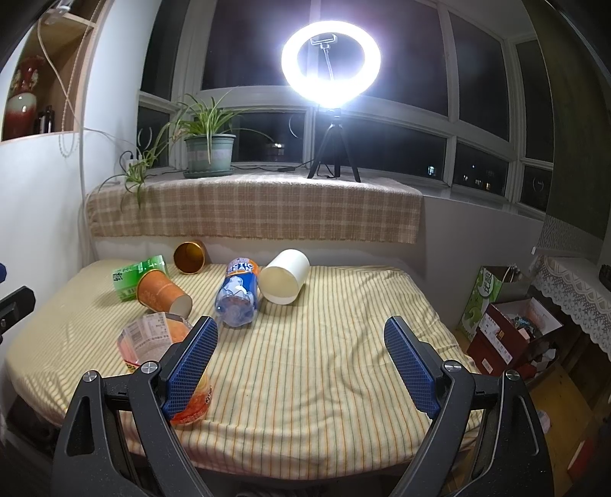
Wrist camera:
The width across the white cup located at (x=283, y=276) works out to 0.067 meters.
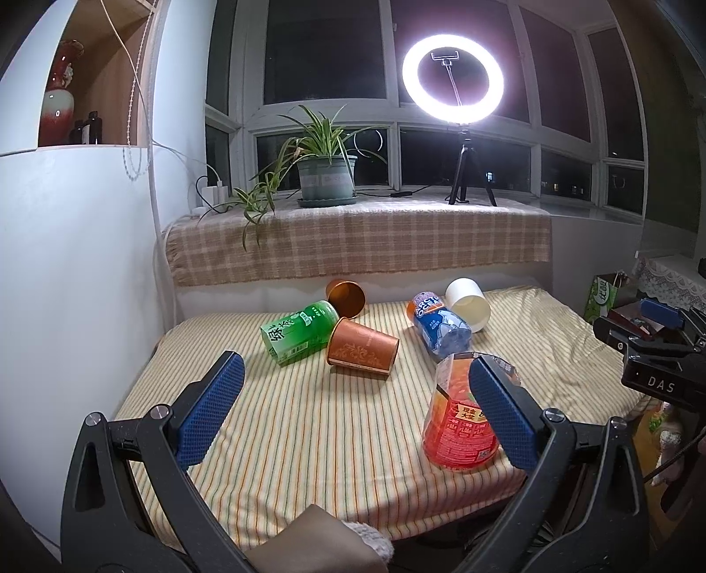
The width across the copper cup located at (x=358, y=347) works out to 0.056 meters.
